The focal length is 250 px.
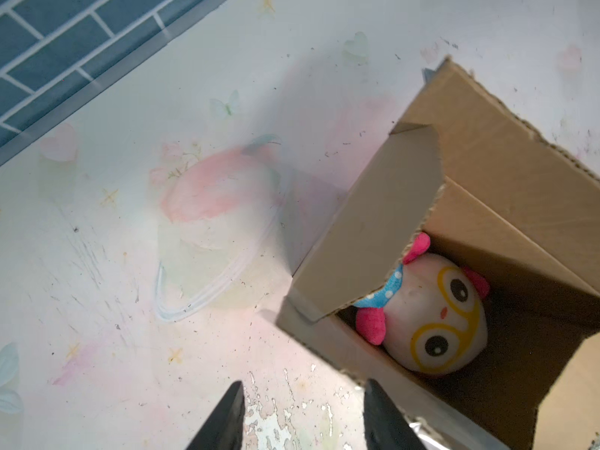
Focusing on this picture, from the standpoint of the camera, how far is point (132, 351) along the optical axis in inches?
13.05

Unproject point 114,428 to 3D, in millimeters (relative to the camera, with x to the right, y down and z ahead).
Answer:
(-249, 257, 322)

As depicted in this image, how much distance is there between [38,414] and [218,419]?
1.494 feet

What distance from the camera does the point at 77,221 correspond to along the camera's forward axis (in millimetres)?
350

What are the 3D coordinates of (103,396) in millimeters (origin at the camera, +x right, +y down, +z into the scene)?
(-265, 216, 326)

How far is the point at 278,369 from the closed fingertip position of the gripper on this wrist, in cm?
27.1

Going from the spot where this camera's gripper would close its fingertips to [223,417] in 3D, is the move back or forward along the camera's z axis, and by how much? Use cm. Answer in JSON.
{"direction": "back", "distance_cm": 1.9}

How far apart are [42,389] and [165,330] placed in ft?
0.598

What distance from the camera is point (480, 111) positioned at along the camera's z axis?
125 mm

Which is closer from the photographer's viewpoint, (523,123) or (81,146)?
(523,123)

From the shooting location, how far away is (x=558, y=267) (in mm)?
178

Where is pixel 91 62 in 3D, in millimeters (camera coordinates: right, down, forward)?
(-288, -209, 372)

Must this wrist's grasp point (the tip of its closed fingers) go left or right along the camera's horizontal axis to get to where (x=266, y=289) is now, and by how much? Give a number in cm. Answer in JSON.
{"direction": "left", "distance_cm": 4.5}

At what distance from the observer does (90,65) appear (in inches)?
14.73

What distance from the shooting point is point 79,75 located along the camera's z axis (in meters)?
0.376

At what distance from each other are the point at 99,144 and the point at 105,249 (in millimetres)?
137

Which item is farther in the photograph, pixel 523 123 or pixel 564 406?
pixel 564 406

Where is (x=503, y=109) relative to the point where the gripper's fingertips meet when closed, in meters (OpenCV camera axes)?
(0.093, -0.107, 0.029)

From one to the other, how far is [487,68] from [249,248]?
407 millimetres

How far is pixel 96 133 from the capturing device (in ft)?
1.186

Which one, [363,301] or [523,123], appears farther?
[363,301]

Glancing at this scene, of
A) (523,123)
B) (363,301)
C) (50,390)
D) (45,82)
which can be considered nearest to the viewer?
(523,123)

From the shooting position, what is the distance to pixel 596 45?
1.222 feet

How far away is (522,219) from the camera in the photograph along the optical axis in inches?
6.44

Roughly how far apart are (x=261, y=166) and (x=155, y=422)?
1.155ft

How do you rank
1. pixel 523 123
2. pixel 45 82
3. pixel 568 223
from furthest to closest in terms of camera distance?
1. pixel 45 82
2. pixel 568 223
3. pixel 523 123

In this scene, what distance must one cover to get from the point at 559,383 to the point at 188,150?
0.426 meters
